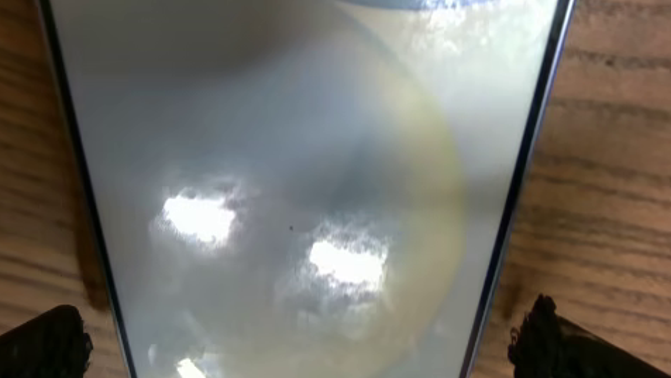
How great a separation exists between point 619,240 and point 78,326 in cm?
11.2

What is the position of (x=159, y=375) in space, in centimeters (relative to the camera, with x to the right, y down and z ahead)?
(-3.9, 4.1, 10.0)

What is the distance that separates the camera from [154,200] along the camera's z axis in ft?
0.254

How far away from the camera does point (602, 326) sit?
109 mm

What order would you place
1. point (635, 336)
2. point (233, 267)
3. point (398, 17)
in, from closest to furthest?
point (398, 17), point (233, 267), point (635, 336)

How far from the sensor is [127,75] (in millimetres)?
66

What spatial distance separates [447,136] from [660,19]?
39 mm

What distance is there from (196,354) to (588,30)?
0.095 metres

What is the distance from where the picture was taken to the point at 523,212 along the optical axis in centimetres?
9.2

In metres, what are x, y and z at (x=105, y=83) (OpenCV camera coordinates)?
(-0.035, -0.016, 0.067)

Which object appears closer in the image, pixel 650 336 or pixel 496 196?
pixel 496 196

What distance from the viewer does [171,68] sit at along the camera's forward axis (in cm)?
6.6

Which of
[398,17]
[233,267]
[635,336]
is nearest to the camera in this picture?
[398,17]

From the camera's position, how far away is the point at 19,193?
0.278 feet

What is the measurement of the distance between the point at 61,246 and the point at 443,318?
79 mm

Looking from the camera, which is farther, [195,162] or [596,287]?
[596,287]

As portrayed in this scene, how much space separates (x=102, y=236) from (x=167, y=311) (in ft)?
0.066

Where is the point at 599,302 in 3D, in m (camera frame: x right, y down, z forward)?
(0.058, 0.025, 0.105)

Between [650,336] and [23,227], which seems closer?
[23,227]

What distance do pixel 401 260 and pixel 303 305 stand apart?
0.83 inches

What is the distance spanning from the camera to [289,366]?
0.325ft

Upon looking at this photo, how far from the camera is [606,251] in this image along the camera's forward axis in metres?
0.098

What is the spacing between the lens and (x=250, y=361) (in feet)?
0.321
